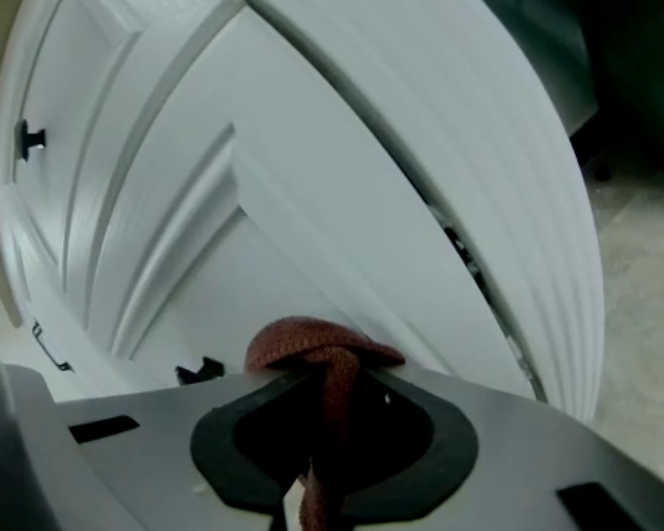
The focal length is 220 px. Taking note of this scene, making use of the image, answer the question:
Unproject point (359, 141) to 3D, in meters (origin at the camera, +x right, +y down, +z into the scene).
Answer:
(0.008, -0.037, 0.060)

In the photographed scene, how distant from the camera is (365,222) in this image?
7.2 cm

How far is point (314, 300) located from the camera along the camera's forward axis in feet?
0.312

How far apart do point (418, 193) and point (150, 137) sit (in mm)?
104

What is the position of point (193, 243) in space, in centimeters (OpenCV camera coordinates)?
(-6.0, -0.9, 8.7)

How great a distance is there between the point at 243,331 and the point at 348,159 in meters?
0.095

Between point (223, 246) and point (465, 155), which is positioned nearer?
point (465, 155)

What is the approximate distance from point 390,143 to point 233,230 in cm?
6.6

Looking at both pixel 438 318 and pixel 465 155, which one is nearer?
pixel 465 155

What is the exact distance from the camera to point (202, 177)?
0.232ft

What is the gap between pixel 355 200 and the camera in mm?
69

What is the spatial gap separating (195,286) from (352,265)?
7.8cm

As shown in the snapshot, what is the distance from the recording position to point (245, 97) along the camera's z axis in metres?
0.057

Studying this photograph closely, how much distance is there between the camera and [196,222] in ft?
0.264

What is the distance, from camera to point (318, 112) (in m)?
0.057

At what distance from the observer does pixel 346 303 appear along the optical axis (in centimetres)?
9.0

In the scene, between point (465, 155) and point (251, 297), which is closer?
point (465, 155)

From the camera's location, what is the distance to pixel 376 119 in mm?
57

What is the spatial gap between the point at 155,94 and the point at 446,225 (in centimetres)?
12.0

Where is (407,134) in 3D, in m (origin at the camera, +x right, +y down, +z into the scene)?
(0.022, -0.039, 0.058)
